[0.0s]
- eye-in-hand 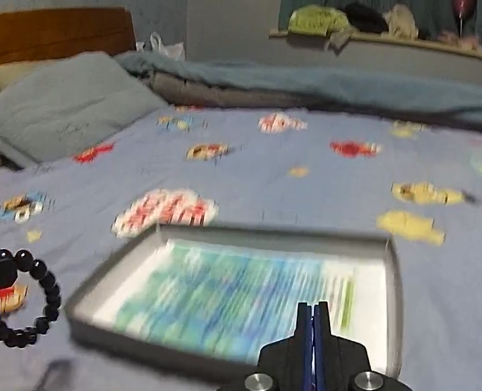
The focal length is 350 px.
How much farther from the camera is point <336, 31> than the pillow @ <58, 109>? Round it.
110 centimetres

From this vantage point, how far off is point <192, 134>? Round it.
96 centimetres

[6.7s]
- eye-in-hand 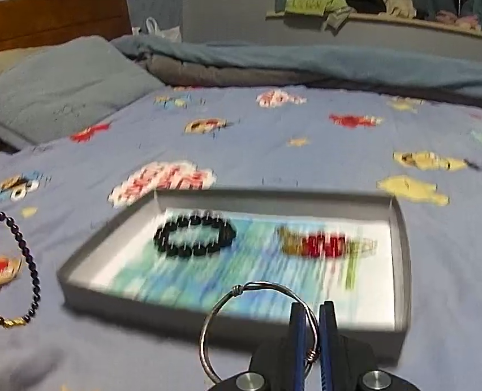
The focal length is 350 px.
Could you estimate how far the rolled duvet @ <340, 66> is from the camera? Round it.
112 centimetres

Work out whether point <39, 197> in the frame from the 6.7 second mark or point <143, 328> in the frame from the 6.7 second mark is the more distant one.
Point <39, 197> in the frame from the 6.7 second mark

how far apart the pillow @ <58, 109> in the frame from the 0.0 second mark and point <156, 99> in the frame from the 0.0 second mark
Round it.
45 centimetres

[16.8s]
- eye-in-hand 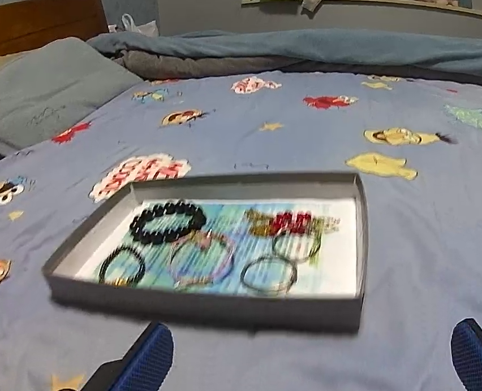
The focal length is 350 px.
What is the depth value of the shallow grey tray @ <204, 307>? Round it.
24 centimetres

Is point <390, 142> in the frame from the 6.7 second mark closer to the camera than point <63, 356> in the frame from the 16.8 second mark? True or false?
False

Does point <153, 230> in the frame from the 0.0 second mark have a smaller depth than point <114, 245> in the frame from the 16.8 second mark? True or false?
False

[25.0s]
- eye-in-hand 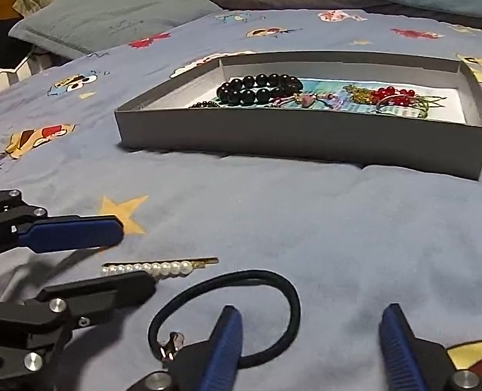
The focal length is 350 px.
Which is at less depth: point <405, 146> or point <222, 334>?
Point <222, 334>

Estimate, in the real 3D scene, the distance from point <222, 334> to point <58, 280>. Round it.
12 centimetres

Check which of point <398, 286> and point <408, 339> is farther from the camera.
Point <398, 286>

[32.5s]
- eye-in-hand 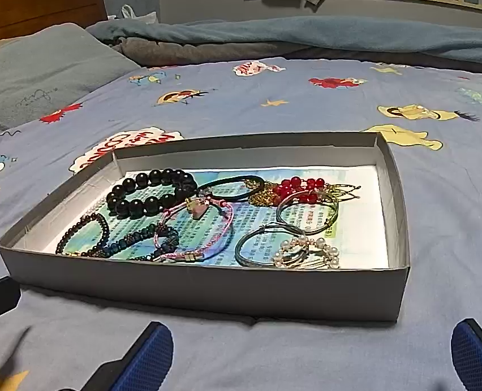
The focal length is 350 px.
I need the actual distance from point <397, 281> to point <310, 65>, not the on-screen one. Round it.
94 centimetres

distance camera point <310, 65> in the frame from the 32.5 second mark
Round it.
97 centimetres

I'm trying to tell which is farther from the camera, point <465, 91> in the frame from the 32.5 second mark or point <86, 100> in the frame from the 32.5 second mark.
Point <86, 100> in the frame from the 32.5 second mark

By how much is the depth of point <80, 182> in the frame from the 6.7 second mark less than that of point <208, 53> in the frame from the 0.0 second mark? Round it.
190 centimetres

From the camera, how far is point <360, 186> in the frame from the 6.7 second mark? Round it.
45 centimetres

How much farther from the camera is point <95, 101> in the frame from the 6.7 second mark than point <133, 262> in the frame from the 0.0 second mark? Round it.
59 centimetres

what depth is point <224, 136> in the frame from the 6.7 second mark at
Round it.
72 centimetres

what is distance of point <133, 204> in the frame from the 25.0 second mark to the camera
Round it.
21 centimetres

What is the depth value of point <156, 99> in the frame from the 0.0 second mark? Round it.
132 centimetres

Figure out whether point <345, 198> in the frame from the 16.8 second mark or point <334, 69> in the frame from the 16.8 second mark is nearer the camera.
Point <345, 198> in the frame from the 16.8 second mark

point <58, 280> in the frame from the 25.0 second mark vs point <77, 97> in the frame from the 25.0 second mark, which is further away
Point <77, 97> in the frame from the 25.0 second mark

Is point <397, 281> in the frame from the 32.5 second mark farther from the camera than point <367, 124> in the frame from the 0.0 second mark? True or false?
False

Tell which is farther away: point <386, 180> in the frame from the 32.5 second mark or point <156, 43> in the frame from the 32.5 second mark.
Point <156, 43> in the frame from the 32.5 second mark

